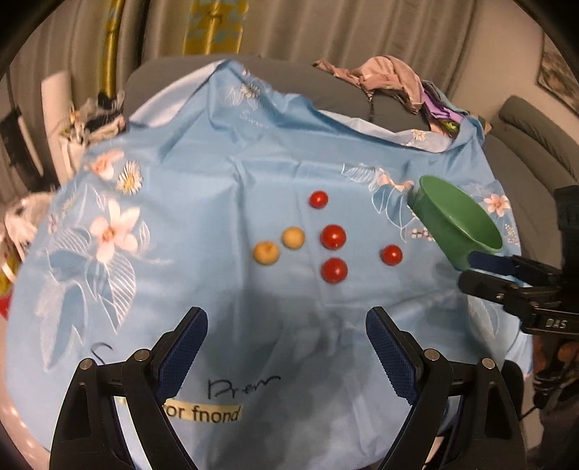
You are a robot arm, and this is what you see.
**Could you estimate how far pixel <332, 385> is from the camera?**
Approx. 15 cm

**For this image, determine the depth of pixel <194, 217>.**
Approx. 25 cm

**What depth does the camera see pixel <413, 119> at?**
Approx. 61 cm

**Next: pixel <265, 159> or pixel <285, 88>, which is closer to the camera?**
Pixel <265, 159>

**Depth of pixel <470, 221> from the viewer?**
Approx. 36 cm

**What distance separates pixel <195, 79> from the camera?**
Approx. 41 cm

